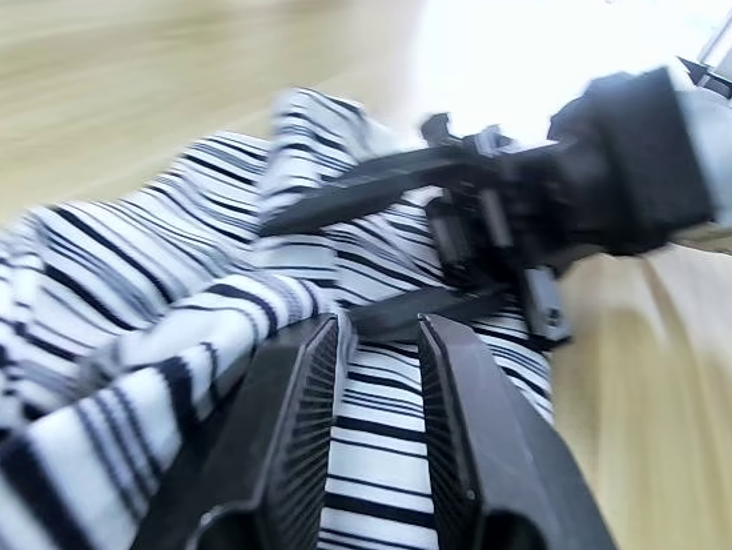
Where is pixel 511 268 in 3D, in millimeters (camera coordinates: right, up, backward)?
(65, 3, -176)

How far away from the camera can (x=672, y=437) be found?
161 millimetres

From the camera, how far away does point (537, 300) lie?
0.563 feet

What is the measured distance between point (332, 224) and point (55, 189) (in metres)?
0.112

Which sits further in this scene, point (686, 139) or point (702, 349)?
point (702, 349)

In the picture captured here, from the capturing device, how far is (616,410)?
0.164 m

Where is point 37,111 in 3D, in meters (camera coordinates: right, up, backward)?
(-0.159, 0.079, -0.211)

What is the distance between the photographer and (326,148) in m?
0.224

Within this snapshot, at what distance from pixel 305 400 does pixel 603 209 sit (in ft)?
0.469

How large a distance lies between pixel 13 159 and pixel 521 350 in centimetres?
22.8

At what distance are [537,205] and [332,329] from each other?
0.393 ft

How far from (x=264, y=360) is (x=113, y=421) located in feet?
0.082

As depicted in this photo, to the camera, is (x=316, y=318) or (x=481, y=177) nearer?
(x=316, y=318)

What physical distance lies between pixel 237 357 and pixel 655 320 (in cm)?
23.9

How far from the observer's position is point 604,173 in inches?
5.97

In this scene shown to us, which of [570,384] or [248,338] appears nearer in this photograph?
[248,338]

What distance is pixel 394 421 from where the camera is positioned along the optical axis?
128mm

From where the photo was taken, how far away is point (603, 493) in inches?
5.30

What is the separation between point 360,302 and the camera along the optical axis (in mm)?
166

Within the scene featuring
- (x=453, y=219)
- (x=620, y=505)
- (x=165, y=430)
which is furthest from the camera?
(x=453, y=219)

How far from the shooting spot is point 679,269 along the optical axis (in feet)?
0.893

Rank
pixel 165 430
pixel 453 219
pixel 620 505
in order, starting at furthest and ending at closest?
1. pixel 453 219
2. pixel 620 505
3. pixel 165 430

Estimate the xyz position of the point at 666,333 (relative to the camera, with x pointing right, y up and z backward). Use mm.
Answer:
(169, -33, -216)
